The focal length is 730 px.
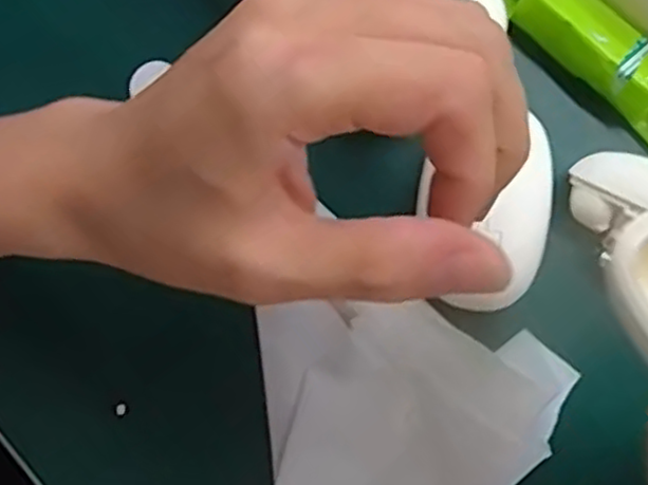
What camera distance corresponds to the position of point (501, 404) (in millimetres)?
238

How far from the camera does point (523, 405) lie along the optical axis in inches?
9.28

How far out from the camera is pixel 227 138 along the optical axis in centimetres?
14.3

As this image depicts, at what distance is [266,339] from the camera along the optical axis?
25.9 cm

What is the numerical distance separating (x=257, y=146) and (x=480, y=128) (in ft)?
0.14

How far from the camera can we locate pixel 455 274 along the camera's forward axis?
0.14m

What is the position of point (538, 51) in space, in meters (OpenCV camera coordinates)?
(0.080, -0.071, 0.258)

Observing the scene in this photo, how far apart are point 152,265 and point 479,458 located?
0.12m

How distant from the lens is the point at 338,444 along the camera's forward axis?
0.25m

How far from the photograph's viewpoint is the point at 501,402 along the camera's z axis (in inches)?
9.38

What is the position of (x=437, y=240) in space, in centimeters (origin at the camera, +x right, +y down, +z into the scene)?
(2.2, -0.1, 13.9)

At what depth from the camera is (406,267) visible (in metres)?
0.14

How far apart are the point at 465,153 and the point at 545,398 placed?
0.12 metres

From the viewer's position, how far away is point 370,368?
25.1 cm

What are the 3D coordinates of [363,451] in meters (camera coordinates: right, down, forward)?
(0.014, 0.065, 0.249)
